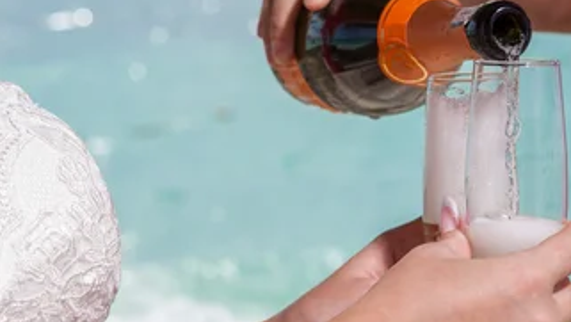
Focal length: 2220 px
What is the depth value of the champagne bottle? Somewhere near 1249 millimetres.
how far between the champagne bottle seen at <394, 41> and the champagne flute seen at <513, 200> My estimate is 168 millimetres.
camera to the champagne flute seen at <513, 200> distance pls About 1120 millimetres from the camera.
